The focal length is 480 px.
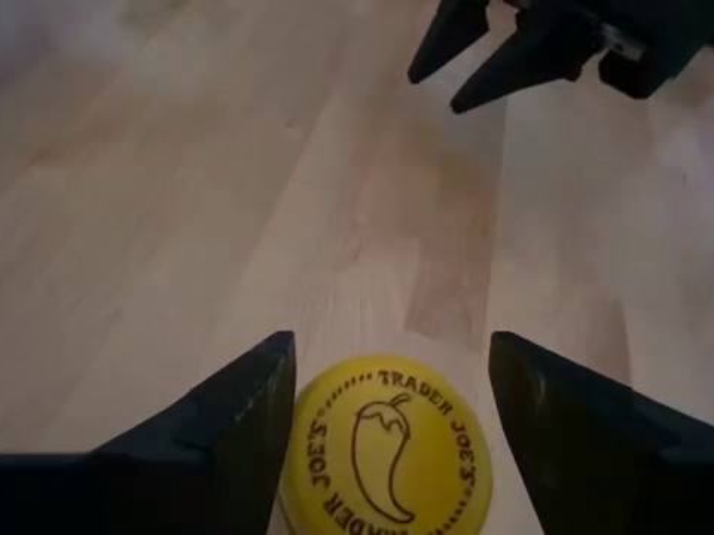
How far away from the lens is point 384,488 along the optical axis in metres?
0.10

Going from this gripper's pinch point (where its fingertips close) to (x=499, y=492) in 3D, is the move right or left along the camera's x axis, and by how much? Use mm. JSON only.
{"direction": "right", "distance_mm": 54}

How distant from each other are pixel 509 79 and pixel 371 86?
105mm

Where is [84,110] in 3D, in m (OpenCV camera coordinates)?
(-0.162, -0.093, 0.282)

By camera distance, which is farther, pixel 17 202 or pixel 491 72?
pixel 491 72

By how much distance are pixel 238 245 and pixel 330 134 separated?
0.11m

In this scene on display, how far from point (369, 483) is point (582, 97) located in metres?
0.41

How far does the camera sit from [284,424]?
0.307 ft

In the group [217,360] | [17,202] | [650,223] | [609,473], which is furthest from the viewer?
[650,223]

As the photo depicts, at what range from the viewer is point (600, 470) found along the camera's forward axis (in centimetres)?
6.8

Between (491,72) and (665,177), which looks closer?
(491,72)

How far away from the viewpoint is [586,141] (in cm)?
37.4

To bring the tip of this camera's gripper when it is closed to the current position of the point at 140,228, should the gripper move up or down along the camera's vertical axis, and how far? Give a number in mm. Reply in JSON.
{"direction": "up", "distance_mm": 40}

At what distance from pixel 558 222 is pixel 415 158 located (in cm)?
10.3

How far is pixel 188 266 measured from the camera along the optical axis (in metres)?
0.24

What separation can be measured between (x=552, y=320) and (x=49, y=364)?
250 millimetres

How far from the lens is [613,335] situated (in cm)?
27.4

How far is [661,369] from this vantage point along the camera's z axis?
0.27m

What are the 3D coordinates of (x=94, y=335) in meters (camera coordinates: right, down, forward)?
(-0.117, 0.030, 0.211)

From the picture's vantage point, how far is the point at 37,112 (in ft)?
0.90

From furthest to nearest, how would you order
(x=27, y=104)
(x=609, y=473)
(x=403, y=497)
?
(x=27, y=104) → (x=403, y=497) → (x=609, y=473)

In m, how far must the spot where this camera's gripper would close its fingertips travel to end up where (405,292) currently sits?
0.15

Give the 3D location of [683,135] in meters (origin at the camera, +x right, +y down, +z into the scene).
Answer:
(0.278, -0.112, 0.411)

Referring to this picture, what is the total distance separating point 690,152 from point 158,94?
415 mm

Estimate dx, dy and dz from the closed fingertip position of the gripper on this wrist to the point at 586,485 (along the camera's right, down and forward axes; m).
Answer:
(0.025, 0.012, -0.039)

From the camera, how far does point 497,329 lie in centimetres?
25.9

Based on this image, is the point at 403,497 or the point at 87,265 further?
the point at 87,265
